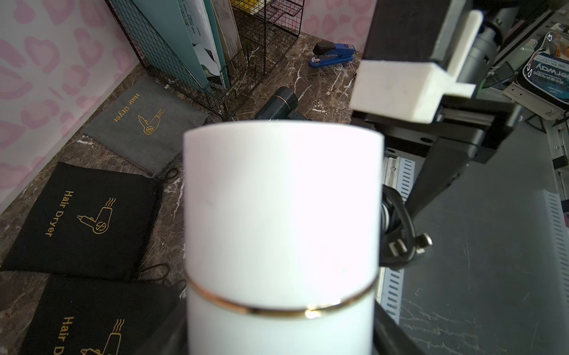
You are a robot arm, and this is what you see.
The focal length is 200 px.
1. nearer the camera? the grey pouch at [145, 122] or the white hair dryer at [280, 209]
the white hair dryer
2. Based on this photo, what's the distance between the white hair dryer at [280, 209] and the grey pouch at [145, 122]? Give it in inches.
22.9 in
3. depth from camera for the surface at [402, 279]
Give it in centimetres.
41.7 cm
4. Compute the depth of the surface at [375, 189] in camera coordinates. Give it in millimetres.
65 mm
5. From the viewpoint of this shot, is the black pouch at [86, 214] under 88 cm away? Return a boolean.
true
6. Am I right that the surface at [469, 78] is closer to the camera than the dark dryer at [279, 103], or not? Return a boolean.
true
